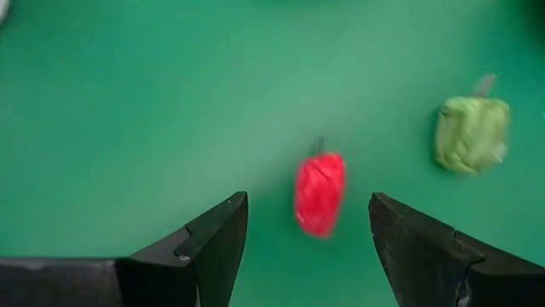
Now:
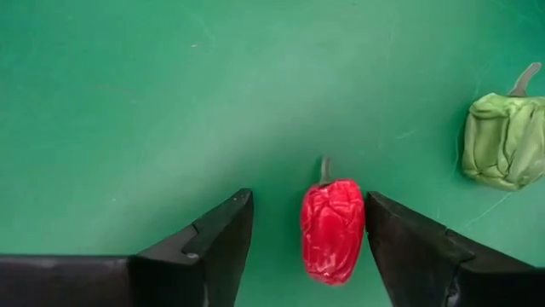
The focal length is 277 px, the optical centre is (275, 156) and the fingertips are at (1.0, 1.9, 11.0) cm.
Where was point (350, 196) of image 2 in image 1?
[336, 165]
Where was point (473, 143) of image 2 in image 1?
[442, 135]
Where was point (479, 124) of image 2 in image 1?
[446, 120]
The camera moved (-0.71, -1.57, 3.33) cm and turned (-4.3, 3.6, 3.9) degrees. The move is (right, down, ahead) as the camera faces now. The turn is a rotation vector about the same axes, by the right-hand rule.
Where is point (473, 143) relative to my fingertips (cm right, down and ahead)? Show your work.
Match in image 1: (442, 135)
Lens distortion: small
With the camera's turn undone = (442, 135) rotated by (4.3, -3.6, -3.9) degrees = (418, 105)
Parallax in x = 418 - 473 = -55 px
Pixels from centre = 418 - 275 = 143 px
Depth = (focal length * move right - pixels from centre * move ahead) / parallax = (277 * (-0.71) - 143 * 3.33) / (-55) = (-196.67 - 476.19) / (-55) = -672.86 / (-55) = 12.2 cm
Right of the camera: about 8.9 cm
Down from the camera: about -0.6 cm
Offset = (right, down, depth) - fingertips = (8.9, -0.6, 12.2) - (1.0, 1.9, 11.0) = (7.9, -2.5, 1.2) cm
Between the fingers? no
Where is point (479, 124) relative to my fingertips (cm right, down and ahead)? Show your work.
Match in image 1: (446, 120)
Lens distortion: small
With the camera's turn undone = (446, 120) rotated by (4.3, -3.6, -3.9) degrees = (422, 90)
Parallax in x = 422 - 479 = -57 px
Pixels from centre = 422 - 275 = 147 px
Depth = (focal length * move right - pixels from centre * move ahead) / parallax = (277 * (-0.71) - 147 * 3.33) / (-57) = (-196.67 - 489.51) / (-57) = -686.18 / (-57) = 12.0 cm
Right of the camera = (x - centre x) * depth / focal length = (479 - 275) * 12.0 / 277 = 8.8 cm
Down from the camera = (y - centre y) * depth / focal length = (124 - 156) * 12.0 / 277 = -1.4 cm
Offset = (right, down, depth) - fingertips = (8.8, -1.4, 12.0) - (1.0, 1.9, 11.0) = (7.8, -3.3, 1.0) cm
Between the fingers? no
